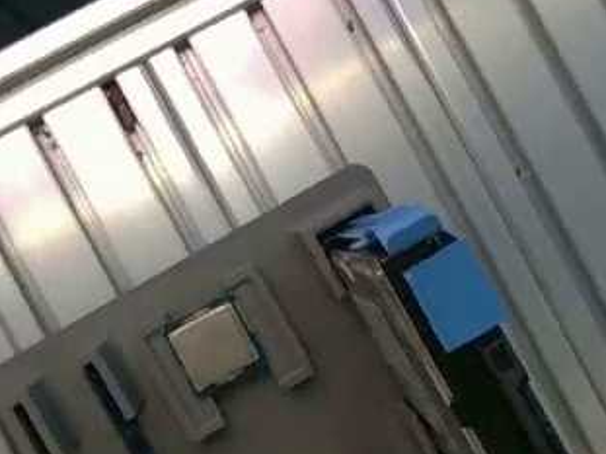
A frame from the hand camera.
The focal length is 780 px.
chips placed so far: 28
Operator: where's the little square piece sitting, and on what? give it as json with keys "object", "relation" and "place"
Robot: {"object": "small square piece", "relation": "in", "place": "grey holder"}
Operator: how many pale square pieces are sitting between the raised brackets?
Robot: just one
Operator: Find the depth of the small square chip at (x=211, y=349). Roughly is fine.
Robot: Approximately 35cm.
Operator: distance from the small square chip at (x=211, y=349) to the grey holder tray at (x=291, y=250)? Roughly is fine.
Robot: Approximately 6cm.
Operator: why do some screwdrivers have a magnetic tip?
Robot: so the screw stays on the tip while you line it up.
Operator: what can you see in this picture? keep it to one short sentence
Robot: a grey holder with a small square piece in it, a dark part with a blue end, and a ridged metal surface behind them.
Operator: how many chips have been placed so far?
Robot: 28 chips
